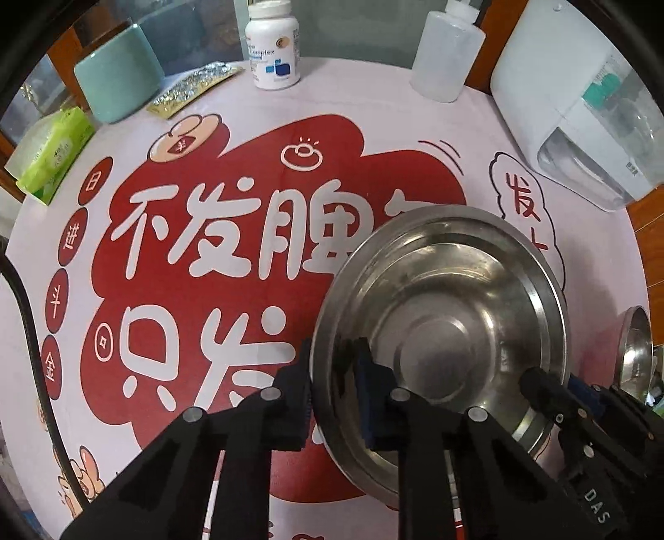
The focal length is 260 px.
- For the log: distance between the red-and-white printed table mat at (x=200, y=137) and the steel bowl at (x=440, y=316) in cm? No need to be exact.
- ~24 cm
- quick q: the red-and-white printed table mat at (x=200, y=137) under 10 cm from the cam? Answer yes or no.
- no
- The steel bowl at (x=440, y=316) and the surface at (x=211, y=457): which one is nearer to the camera?
- the surface at (x=211, y=457)
- Can you tell me which is farther away, the foil packet at (x=191, y=89) or the surface at (x=137, y=271)?
- the foil packet at (x=191, y=89)
- Not the pixel distance, the real one: how far is the foil packet at (x=191, y=89) from the surface at (x=491, y=146) in cm? No need to be exact.
- ~34 cm
- Along the viewing direction, how far away is the surface at (x=176, y=265) in cm? No need to be exact.
- ~15 cm
- Which of the two, the surface at (x=355, y=241) or the surface at (x=491, y=146), is further from the camera?
- the surface at (x=491, y=146)
- How much distance lies between the surface at (x=368, y=219) and the surface at (x=176, y=265), point to point in cm? No need to be exact.
- ~13 cm
